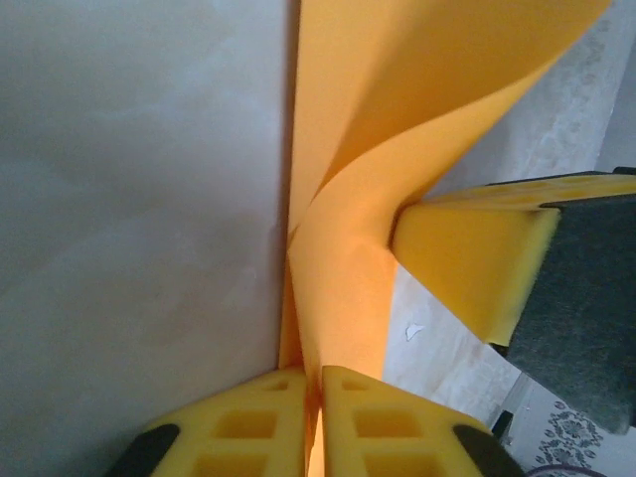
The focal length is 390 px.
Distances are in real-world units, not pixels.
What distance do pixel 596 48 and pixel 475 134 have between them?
0.808 feet

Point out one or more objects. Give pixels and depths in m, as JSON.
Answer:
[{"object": "paper", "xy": [397, 110], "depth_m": 0.088}]

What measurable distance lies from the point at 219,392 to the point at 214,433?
1.4cm

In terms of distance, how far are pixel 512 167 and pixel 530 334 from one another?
12.6 cm

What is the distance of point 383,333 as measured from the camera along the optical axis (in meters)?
0.124

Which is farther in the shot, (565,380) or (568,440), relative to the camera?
(568,440)

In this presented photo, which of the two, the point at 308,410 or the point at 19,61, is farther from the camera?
the point at 308,410

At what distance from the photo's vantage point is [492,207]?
9.2 centimetres

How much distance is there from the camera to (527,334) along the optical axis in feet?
0.287

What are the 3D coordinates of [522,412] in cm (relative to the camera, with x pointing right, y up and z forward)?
(32.6, -26.5, 59.9)

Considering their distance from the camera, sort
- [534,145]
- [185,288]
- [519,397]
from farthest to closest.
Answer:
[519,397] > [534,145] > [185,288]

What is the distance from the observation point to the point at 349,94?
0.078m

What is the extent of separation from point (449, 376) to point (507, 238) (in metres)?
0.146

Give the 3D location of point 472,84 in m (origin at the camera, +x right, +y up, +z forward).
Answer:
(0.039, 0.038, 0.095)

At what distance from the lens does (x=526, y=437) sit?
2.141 feet

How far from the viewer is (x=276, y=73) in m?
0.066

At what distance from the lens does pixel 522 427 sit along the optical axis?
2.138 ft

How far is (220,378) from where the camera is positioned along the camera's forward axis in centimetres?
7.6
